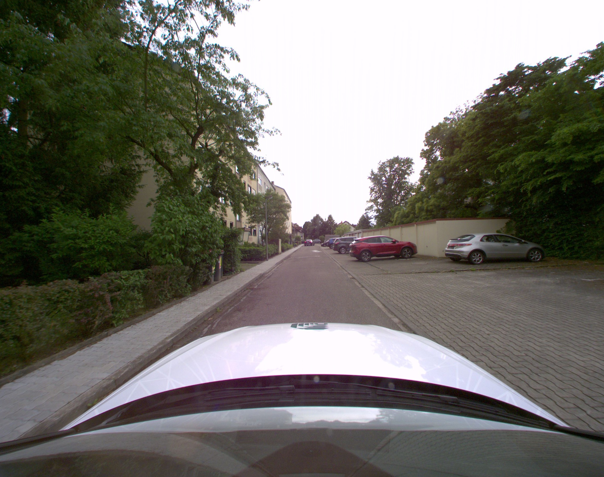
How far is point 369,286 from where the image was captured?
695 cm

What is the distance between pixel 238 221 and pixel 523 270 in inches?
935

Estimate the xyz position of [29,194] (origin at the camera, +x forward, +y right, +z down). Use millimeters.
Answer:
(6115, -7504, -1143)

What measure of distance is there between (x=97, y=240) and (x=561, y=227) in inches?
721

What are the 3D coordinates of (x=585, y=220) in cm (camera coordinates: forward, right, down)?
(1062, 1313, -78)

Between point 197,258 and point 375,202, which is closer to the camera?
point 197,258

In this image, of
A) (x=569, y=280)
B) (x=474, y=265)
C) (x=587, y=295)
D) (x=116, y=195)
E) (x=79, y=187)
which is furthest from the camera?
(x=474, y=265)

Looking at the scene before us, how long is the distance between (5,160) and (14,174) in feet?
1.11

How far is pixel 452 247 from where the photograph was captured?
11.4m

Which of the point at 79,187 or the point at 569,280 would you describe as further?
the point at 79,187

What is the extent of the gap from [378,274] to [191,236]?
6913 mm

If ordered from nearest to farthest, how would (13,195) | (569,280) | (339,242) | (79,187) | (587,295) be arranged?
1. (587,295)
2. (13,195)
3. (569,280)
4. (79,187)
5. (339,242)

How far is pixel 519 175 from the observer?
39.2 feet

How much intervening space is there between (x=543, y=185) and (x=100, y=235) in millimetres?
17034

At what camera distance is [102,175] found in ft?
26.7

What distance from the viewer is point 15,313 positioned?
2.43 m

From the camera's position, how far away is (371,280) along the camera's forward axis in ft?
26.4

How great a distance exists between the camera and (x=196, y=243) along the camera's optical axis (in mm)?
6004

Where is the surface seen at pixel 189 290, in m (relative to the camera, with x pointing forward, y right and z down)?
(6.04, -3.11, 1.42)

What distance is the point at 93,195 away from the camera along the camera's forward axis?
8348 mm

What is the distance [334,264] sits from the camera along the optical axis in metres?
13.5

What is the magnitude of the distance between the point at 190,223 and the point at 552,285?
9.88m

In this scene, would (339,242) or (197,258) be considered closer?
(197,258)
